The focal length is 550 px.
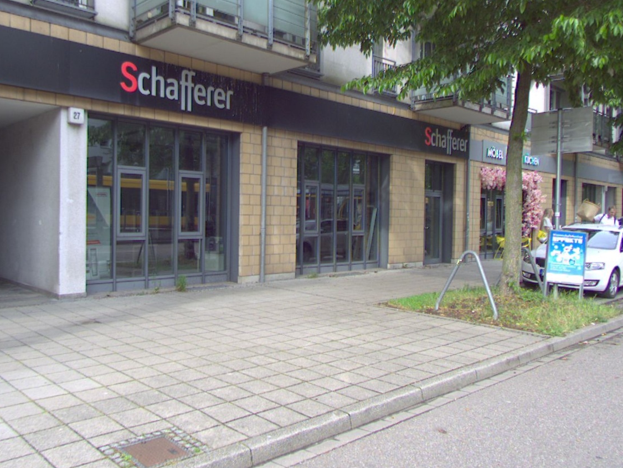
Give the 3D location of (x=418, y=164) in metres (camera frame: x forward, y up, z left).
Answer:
(15.85, 1.85, -2.91)

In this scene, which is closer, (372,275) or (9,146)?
(9,146)

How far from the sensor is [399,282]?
12.1 m

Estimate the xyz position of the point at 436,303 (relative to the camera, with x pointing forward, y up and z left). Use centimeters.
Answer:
(925, -106, -198)

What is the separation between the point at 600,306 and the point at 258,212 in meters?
6.15

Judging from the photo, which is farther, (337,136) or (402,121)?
(402,121)

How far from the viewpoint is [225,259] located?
37.1 feet

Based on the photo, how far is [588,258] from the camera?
12.2m

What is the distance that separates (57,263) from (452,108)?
1123 centimetres

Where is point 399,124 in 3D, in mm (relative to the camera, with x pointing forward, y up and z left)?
(14812, 2755, -2243)

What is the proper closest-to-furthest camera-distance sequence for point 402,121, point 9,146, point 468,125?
point 9,146 < point 402,121 < point 468,125

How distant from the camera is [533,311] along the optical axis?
868cm

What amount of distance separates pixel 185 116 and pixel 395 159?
678cm

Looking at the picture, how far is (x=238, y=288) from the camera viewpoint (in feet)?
33.9

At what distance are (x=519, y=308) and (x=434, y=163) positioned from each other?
8810 millimetres

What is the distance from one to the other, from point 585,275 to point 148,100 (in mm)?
9305

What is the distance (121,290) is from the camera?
9327 millimetres

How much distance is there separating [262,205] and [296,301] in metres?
2.82

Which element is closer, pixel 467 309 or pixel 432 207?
pixel 467 309

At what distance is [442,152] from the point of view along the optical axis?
1663 cm

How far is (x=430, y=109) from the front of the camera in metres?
15.7

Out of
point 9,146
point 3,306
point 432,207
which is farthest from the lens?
point 432,207

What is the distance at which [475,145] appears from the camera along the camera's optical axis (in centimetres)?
1817
